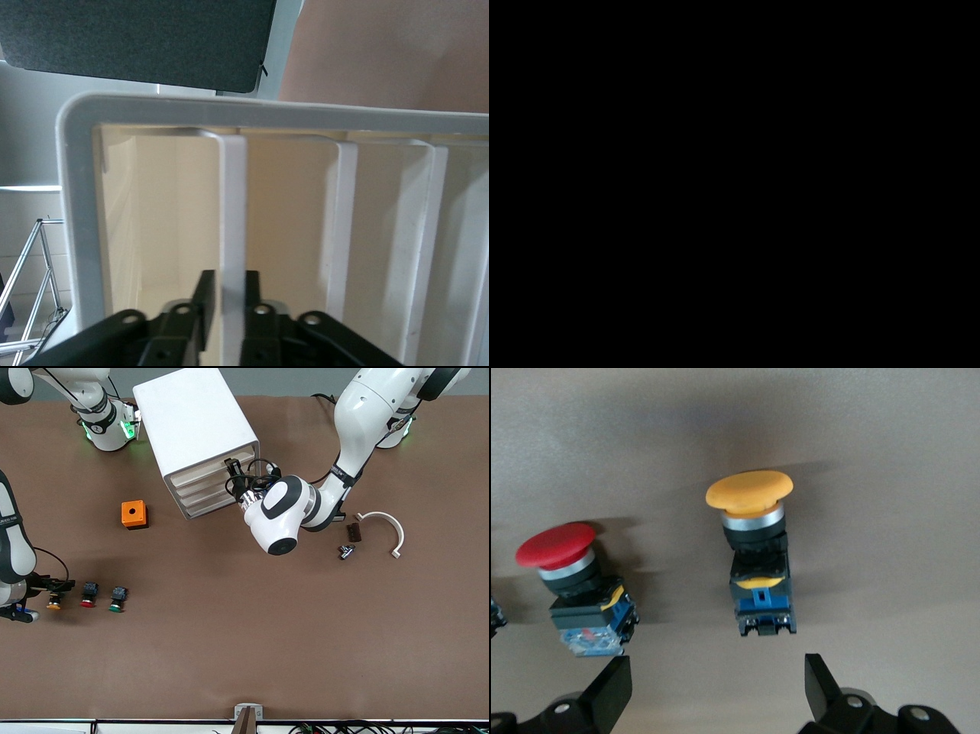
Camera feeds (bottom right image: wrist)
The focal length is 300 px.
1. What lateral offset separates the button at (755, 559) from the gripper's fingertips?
It comes to 0.8in right.
